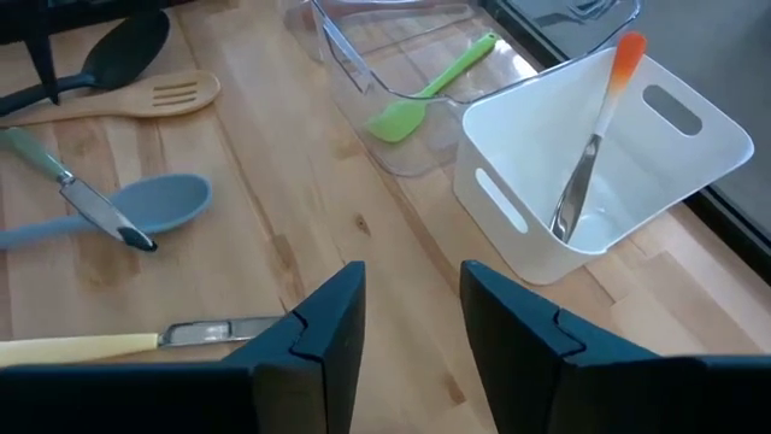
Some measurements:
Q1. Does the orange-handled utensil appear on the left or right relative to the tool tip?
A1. The orange-handled utensil lies to the gripper's right.

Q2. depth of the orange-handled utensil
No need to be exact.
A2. Measured from the camera, the orange-handled utensil is 32 cm away.

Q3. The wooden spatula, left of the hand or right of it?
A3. In the photo, the wooden spatula is found to the left of the gripper.

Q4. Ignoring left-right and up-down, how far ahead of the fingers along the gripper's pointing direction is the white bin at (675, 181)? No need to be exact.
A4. The forward offset of the white bin from the gripper's fingertips along the tool axis is 23 cm.

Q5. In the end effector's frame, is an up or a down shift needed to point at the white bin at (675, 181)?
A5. To aim directly at the white bin at (675, 181), the end effector must shift, in its own frame, down.

